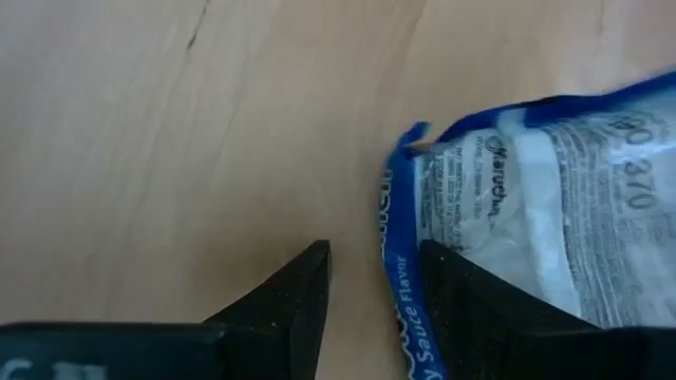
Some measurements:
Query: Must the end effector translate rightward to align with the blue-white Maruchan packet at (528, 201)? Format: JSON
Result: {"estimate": true}
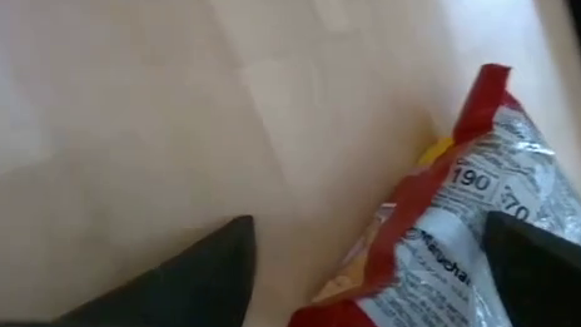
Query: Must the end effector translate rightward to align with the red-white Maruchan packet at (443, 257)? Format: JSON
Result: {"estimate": true}
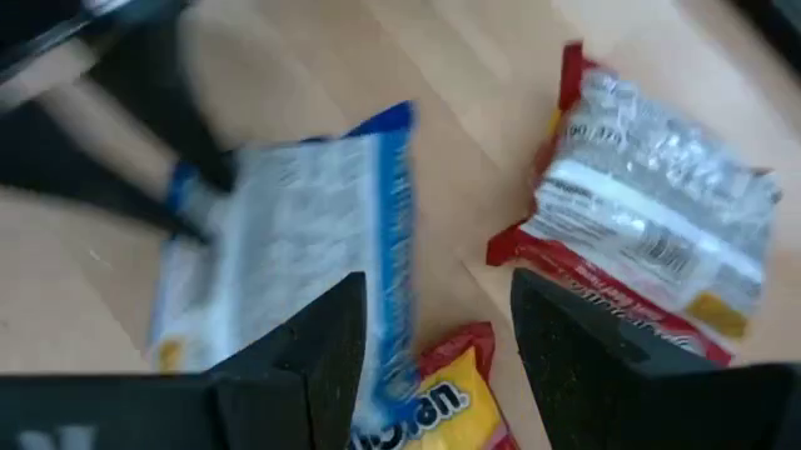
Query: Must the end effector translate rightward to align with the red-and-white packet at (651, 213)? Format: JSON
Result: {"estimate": true}
